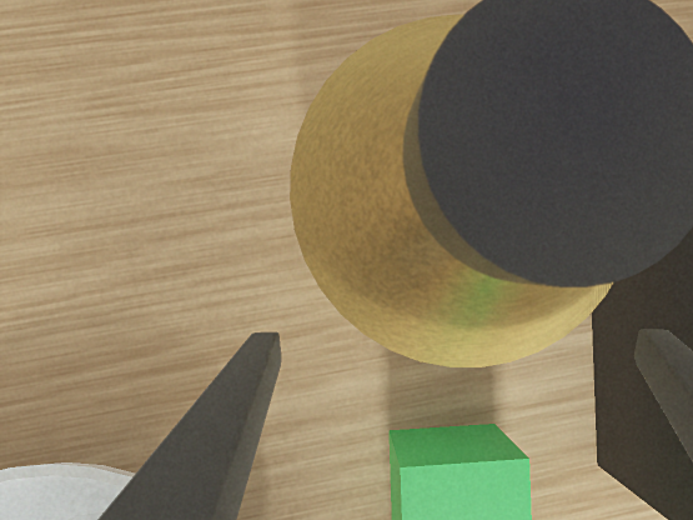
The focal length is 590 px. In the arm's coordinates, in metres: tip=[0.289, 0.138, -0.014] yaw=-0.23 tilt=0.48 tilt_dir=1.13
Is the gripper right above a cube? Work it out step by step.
Cube: at (460, 490)
Spot straight below the gripper: (448, 338)
Error right in the image ~ 0.013 m
Error up in the image ~ -0.049 m
Image right, in the arm's axes = (cos(yaw), sin(yaw)) = (cos(-0.23), sin(-0.23)) = (0.974, -0.228)
Image up, in the arm's axes = (-sin(yaw), cos(yaw)) = (0.228, 0.974)
Move = error right * image right + error up * image up = 0.013 * (0.974, -0.228) + (-0.049) * (0.228, 0.974) = (0.001, -0.051) m
Goal = tip + move = (0.289, 0.138) + (0.001, -0.051) = (0.290, 0.087) m
Length of the move = sqrt(0.001**2 + (-0.051)**2) = 0.051 m
Lined up (within 0.02 m)? 0.051 >= 0.02, so no
